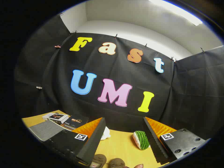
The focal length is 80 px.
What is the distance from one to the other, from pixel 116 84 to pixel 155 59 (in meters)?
0.739

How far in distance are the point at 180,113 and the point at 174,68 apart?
2.782 feet

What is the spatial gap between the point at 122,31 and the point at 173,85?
1.500 m

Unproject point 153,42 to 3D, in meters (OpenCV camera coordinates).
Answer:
(0.811, -1.021, 1.194)

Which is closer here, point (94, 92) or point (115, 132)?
point (115, 132)

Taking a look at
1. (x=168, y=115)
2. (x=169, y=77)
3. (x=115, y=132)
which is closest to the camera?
(x=115, y=132)

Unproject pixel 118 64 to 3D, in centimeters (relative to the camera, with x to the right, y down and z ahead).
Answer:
(7.7, -28.2, 94.9)

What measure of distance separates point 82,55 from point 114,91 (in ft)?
2.356

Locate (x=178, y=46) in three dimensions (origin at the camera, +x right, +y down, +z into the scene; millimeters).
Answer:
(1728, -1225, 1235)

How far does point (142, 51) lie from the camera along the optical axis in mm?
991

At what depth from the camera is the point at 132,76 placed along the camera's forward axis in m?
0.929

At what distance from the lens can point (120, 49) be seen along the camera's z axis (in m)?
0.987

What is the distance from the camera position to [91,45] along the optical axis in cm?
99.6

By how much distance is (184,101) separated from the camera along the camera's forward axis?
0.612 meters

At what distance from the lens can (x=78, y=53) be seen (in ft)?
3.199

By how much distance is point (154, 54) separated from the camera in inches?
39.20

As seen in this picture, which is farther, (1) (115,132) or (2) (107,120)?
(2) (107,120)

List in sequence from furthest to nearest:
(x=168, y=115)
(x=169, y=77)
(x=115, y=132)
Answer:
(x=169, y=77)
(x=168, y=115)
(x=115, y=132)

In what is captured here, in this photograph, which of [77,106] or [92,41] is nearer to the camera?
[77,106]

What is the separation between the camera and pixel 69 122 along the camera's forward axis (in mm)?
490

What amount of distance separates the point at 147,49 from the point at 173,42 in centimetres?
124.5

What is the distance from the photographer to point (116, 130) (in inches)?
32.74

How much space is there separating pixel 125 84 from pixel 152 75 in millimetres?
413
